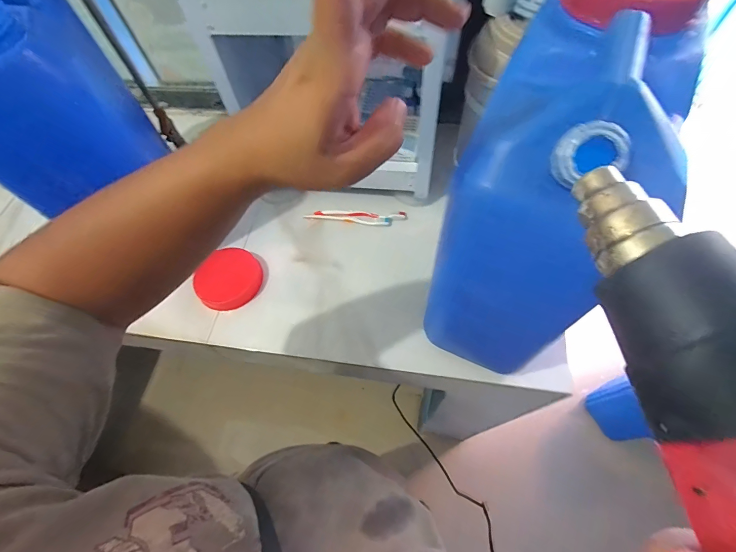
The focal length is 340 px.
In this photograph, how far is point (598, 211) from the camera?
0.553ft

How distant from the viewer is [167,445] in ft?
4.642

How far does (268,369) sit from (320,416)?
32.0cm

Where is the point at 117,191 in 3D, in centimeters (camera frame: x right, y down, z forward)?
(-18.1, -6.1, 24.8)

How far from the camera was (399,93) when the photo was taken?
27.98 inches

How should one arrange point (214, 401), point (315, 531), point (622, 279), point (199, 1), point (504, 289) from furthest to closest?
point (214, 401), point (199, 1), point (504, 289), point (315, 531), point (622, 279)

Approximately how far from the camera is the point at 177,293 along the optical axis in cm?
61.6

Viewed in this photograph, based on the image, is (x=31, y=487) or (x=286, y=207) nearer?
(x=31, y=487)

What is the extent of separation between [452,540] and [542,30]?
132.3 centimetres

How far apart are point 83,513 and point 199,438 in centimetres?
151.2

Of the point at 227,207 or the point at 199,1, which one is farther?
the point at 199,1

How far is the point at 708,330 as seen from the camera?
0.415 feet

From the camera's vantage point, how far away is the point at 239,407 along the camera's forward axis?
5.011 feet

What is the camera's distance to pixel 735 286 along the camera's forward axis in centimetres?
13.0

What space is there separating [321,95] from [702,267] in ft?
0.609

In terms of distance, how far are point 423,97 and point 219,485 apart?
538 millimetres

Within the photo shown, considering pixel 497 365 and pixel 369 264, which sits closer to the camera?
pixel 497 365

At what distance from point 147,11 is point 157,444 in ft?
4.831

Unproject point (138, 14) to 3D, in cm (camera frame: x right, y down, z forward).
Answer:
(-50.0, -56.9, 74.6)

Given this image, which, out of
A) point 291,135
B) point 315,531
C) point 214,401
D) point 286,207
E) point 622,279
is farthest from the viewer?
point 214,401

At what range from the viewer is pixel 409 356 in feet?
1.829

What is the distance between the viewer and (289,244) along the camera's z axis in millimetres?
695

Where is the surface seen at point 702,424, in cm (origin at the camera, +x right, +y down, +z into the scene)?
(11.8, 5.2, 12.1)
